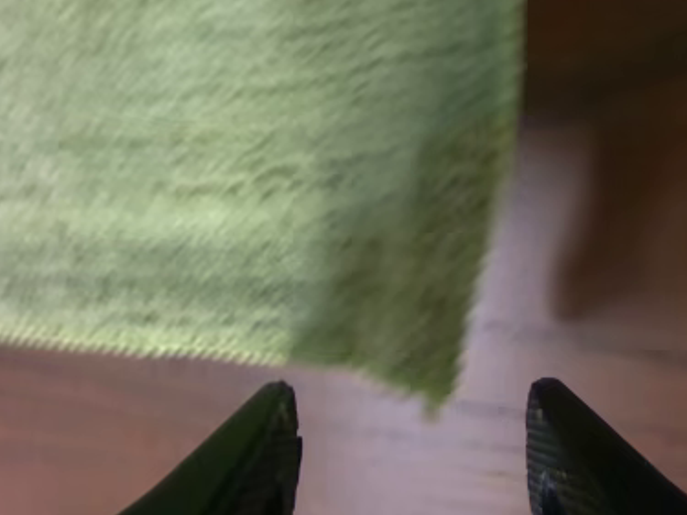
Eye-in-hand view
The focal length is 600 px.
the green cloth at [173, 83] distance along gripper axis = 19 mm.
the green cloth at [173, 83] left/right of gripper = Left.
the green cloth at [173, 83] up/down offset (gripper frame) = Up: 51 mm.
